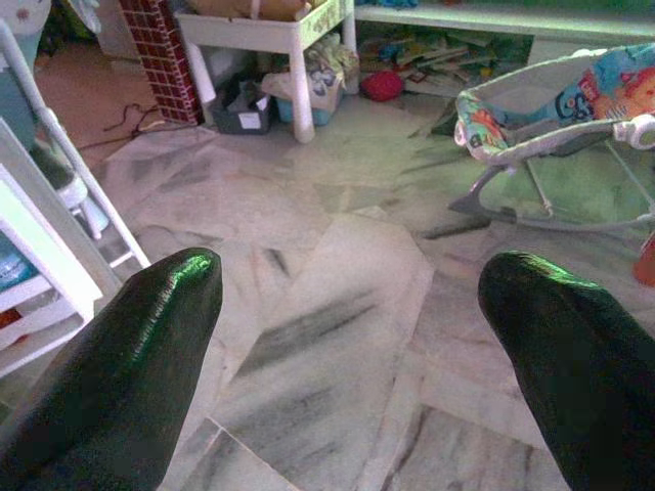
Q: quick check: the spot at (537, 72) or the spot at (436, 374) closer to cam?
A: the spot at (436, 374)
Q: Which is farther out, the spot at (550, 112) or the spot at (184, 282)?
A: the spot at (550, 112)
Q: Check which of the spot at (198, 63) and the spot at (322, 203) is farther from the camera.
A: the spot at (198, 63)
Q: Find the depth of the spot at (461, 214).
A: roughly 114.1 centimeters
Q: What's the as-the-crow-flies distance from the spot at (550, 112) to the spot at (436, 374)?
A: roughly 82.4 centimeters
